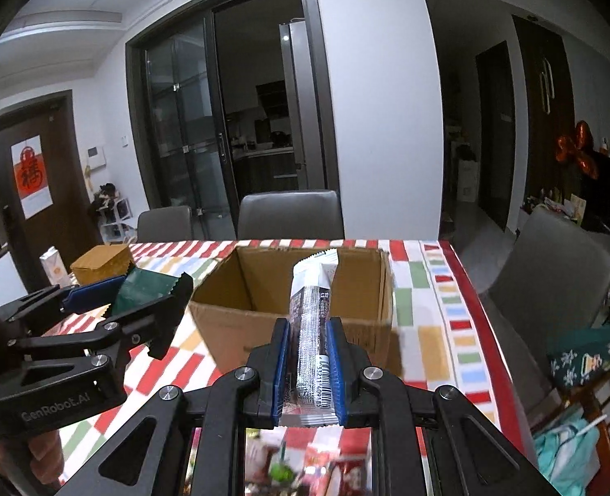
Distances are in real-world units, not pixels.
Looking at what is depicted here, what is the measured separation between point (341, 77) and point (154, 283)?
4.468 ft

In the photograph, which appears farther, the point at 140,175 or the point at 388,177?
the point at 140,175

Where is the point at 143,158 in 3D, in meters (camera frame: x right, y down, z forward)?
(-1.314, -0.739, 1.675)

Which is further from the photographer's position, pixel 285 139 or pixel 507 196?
pixel 285 139

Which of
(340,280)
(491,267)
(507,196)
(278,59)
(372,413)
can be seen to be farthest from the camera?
(278,59)

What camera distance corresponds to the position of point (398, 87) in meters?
1.059

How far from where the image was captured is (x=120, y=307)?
145mm

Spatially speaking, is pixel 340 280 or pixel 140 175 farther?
pixel 140 175

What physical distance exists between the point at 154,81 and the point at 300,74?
46.77 inches

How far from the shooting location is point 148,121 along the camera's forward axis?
1587mm

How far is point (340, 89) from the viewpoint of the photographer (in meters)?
1.141

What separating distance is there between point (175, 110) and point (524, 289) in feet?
7.250

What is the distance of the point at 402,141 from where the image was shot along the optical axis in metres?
1.199

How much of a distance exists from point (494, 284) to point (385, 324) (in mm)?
735

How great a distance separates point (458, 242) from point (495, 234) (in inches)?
22.55

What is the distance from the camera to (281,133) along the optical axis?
11.383 feet

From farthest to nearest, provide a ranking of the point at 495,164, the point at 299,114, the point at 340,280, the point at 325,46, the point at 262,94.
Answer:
the point at 262,94 → the point at 495,164 → the point at 299,114 → the point at 325,46 → the point at 340,280

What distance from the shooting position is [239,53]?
287.7 cm

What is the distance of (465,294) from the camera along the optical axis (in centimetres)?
43.3

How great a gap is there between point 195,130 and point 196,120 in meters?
0.081

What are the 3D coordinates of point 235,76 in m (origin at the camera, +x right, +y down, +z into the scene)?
(-1.035, -2.571, 3.064)

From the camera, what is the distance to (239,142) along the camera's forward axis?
11.989 feet

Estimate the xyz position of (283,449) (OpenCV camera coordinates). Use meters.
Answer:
(-0.027, 0.241, 0.233)
